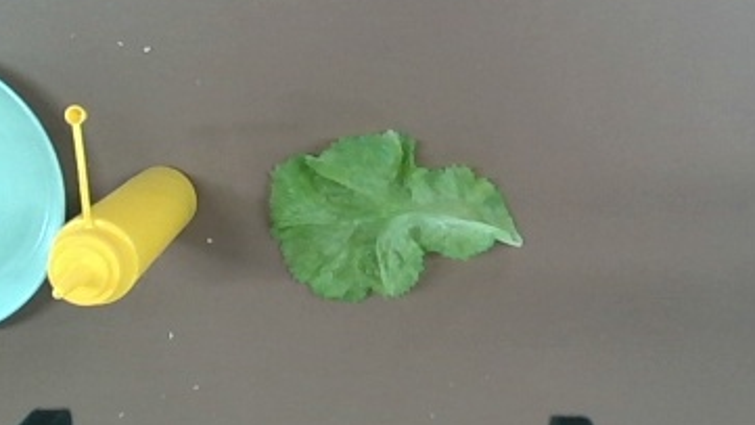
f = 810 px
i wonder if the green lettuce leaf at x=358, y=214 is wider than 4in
Yes
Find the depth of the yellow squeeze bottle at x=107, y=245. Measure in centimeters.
About 40.9cm
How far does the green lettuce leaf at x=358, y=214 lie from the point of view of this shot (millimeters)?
About 547mm
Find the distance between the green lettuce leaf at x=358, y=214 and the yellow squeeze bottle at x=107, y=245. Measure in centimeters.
About 18.6cm
